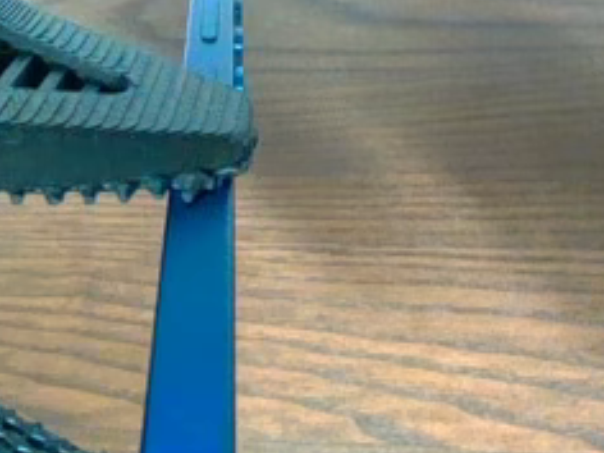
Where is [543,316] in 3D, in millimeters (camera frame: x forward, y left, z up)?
(381, -103, -40)

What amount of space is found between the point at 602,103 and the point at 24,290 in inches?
12.20

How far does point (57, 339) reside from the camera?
1.417 ft

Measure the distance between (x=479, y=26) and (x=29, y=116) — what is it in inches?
15.51

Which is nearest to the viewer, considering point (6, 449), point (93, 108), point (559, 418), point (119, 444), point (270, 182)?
point (93, 108)

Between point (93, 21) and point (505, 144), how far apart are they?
263 mm

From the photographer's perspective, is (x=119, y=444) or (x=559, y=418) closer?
(x=559, y=418)

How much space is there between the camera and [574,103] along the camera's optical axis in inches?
16.49

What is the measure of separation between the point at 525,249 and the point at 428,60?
0.378ft

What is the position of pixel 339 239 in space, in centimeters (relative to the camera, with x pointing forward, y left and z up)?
(41.8, -1.6, -0.7)

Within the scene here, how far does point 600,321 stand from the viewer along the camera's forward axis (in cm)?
37.5

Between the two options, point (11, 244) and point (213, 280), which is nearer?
point (213, 280)

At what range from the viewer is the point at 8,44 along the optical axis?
98mm

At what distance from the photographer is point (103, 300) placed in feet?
1.428

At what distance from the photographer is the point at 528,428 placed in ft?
1.192

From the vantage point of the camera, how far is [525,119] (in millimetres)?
421

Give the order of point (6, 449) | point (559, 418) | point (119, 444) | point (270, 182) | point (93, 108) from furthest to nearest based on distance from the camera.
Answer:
point (270, 182), point (119, 444), point (559, 418), point (6, 449), point (93, 108)

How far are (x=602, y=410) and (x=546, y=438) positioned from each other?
25 mm

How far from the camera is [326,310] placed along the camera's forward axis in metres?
0.405

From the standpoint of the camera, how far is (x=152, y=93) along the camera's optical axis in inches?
3.64

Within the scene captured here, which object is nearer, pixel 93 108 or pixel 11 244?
pixel 93 108

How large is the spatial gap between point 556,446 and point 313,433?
102mm

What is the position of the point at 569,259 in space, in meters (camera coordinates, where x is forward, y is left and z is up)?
(0.389, -0.116, -0.015)
